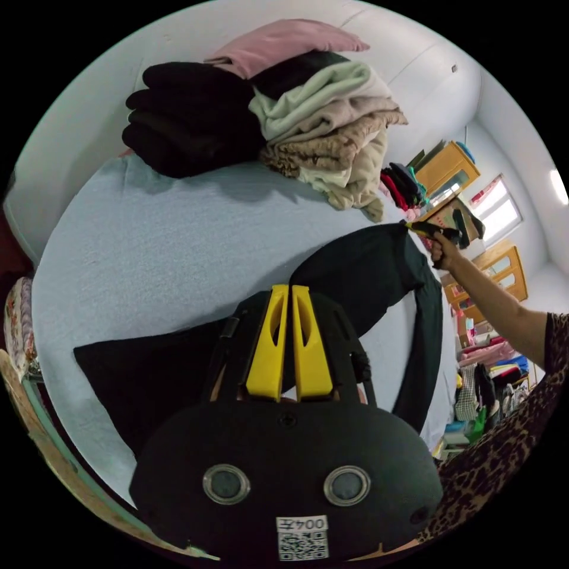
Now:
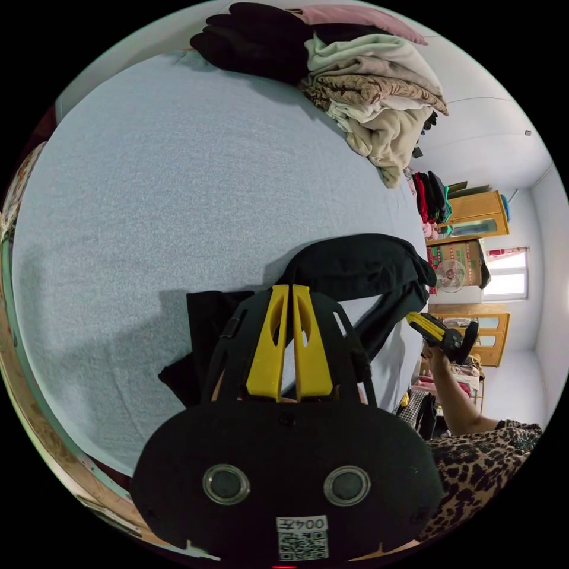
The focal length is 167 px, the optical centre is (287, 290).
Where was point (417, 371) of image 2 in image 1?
[458, 346]
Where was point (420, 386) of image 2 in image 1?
[467, 359]
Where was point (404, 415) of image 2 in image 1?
[463, 395]
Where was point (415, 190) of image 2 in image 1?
[386, 188]
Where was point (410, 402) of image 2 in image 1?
[464, 381]
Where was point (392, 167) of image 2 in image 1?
[374, 201]
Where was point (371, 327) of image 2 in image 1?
[412, 373]
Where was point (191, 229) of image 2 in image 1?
hidden
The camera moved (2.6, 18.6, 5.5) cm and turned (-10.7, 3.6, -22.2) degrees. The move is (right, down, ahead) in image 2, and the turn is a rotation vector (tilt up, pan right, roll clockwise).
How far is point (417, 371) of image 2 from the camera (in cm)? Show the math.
In image 1: (458, 346)
Lens distortion: too large to triangulate
Estimated depth ≈ 206.7 cm
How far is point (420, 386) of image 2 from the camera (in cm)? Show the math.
In image 1: (467, 359)
Lens distortion: too large to triangulate
Estimated depth ≈ 181.3 cm
